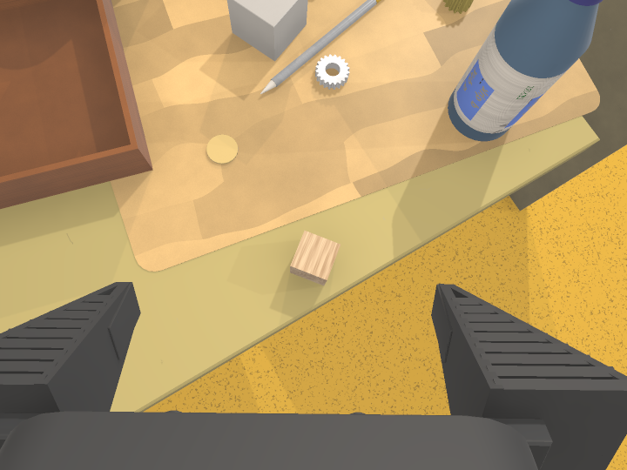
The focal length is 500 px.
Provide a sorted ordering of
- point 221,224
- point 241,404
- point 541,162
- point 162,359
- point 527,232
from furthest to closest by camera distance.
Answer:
1. point 527,232
2. point 241,404
3. point 541,162
4. point 221,224
5. point 162,359

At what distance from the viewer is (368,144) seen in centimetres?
39.8

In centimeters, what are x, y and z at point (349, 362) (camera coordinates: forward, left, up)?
(104.4, -7.6, -26.9)

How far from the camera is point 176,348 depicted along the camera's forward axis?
352mm

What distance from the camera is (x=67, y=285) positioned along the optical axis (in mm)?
358

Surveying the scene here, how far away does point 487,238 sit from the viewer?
112.8cm

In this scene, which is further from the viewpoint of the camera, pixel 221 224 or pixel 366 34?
pixel 366 34

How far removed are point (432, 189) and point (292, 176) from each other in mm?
111

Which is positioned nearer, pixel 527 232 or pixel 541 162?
pixel 541 162

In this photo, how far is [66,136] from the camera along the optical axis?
0.382 meters

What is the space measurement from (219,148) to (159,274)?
0.107 metres

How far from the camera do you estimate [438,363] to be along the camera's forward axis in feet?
3.458

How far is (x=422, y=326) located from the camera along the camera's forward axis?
1071 millimetres

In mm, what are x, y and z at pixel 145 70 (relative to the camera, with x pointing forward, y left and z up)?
(403, 136, 133)

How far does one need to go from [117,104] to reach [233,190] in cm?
11.5

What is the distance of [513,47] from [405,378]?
85.2 cm

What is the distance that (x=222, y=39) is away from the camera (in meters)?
0.414
